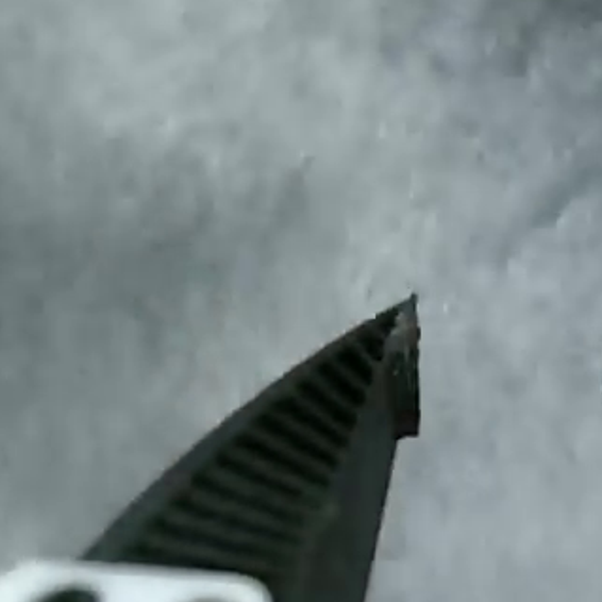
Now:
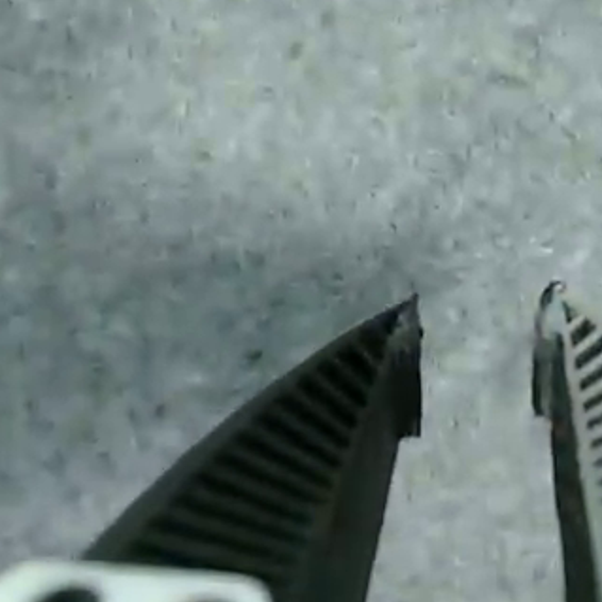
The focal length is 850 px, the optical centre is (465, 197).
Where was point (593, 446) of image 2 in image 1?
on the gripper
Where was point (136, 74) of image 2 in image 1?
[437, 525]
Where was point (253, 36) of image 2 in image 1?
[515, 482]
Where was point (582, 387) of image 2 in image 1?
on the gripper
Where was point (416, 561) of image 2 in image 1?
out of view
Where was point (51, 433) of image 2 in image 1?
out of view
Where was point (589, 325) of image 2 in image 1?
on the gripper
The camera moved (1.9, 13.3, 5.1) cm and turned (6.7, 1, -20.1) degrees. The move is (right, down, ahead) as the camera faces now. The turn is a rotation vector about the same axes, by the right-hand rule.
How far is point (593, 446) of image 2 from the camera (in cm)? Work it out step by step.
Match in image 1: it moves with the camera, so can't triangulate
Estimated depth ≈ 9.4 cm
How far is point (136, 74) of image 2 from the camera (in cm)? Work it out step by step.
Match in image 1: (437, 525)
Lens distortion: small
Without the rotation = (437, 525) rotated by (-6.7, -1, 20.1) degrees = (286, 609)
Parallax in y = 609 - 74 = 535 px
Pixels from centre = 609 - 197 = 412 px
Depth = (focal length * move down - pixels from centre * move ahead) / parallax = (850 * 13.3 - 412 * 5.1) / 535 = (11305 - 2101.2) / 535 = 9203.8 / 535 = 17.2 cm
